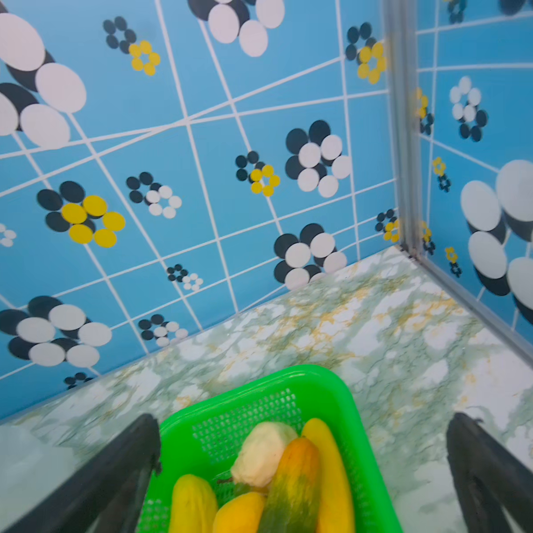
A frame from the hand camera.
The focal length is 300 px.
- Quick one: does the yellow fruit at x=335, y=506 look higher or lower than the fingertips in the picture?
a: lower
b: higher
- a
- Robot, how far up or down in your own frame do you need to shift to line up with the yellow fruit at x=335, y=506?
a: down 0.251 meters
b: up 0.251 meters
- a
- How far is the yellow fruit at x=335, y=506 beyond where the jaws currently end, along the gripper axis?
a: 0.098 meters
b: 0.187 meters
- a
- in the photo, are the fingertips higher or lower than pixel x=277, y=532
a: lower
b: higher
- b
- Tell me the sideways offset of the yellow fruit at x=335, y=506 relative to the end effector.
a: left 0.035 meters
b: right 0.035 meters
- b
